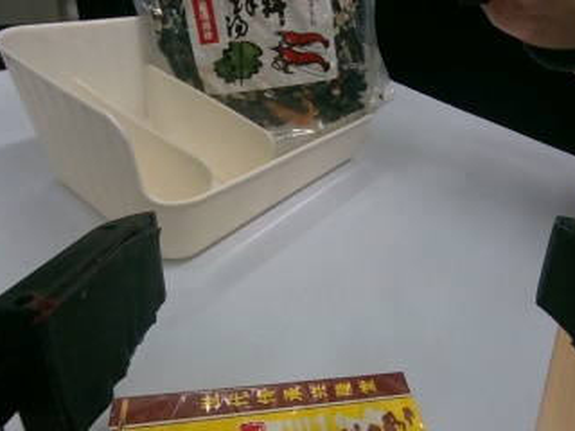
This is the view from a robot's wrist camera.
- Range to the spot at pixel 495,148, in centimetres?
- about 42.3 cm
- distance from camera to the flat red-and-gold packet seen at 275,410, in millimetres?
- about 153 mm
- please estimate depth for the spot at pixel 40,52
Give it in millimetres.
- about 237 mm
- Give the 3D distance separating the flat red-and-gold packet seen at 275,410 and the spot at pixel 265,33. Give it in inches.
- about 9.6 in
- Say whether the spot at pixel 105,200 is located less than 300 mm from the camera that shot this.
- yes
